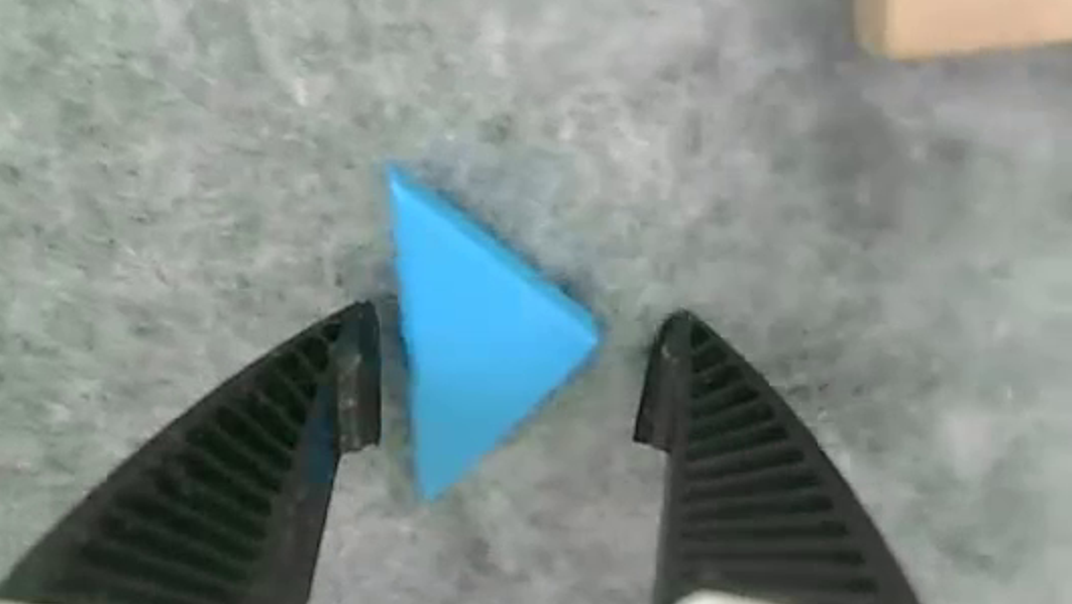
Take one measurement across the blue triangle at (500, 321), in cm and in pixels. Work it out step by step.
Actual size ≈ 2.5 cm
Edges: (399, 333), (589, 311)
Apparent size = √((589 − 399)² + (333 − 311)²) = 191 px
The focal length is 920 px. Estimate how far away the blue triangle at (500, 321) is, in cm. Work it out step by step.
Distance from the camera = focal length × actual size / apparent size = 920 × 2.5 / 191 = 12.0 cm
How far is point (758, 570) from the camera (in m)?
0.08
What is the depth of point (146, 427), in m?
0.13
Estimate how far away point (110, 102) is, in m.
0.11
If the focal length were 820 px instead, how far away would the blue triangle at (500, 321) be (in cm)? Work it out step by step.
Distance from the camera = focal length × actual size / apparent size = 820 × 2.5 / 191 = 10.7 cm
